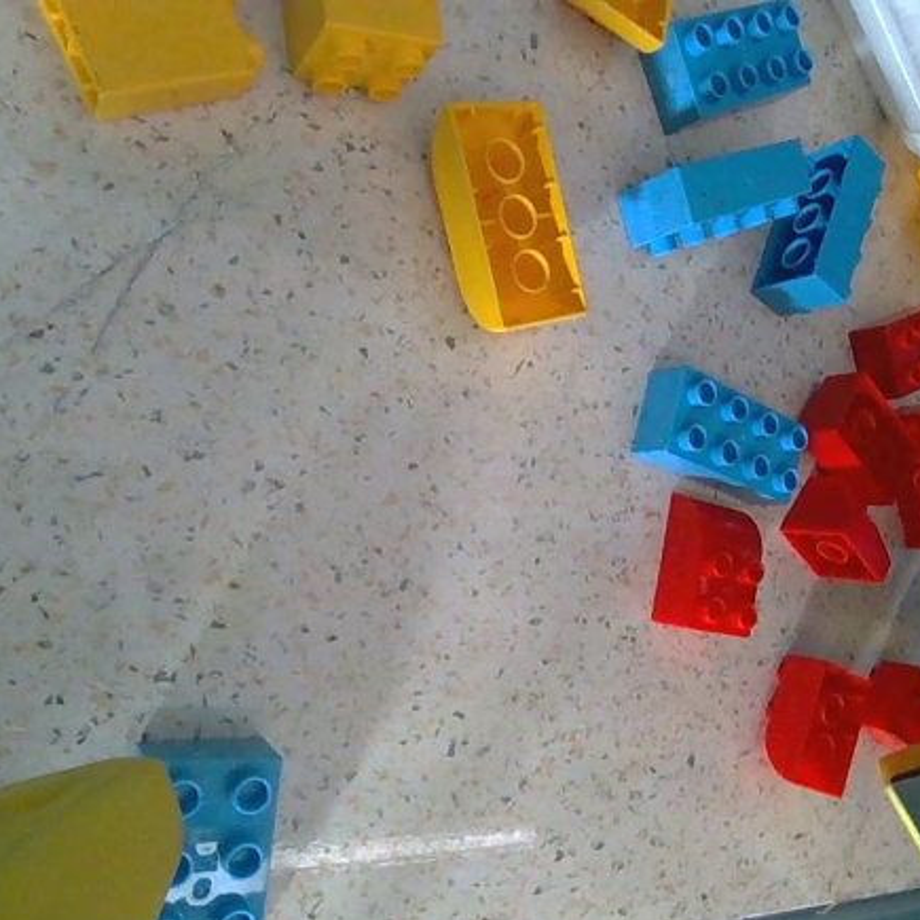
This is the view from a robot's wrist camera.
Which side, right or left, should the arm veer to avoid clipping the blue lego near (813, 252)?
left
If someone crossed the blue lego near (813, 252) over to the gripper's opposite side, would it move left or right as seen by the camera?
left
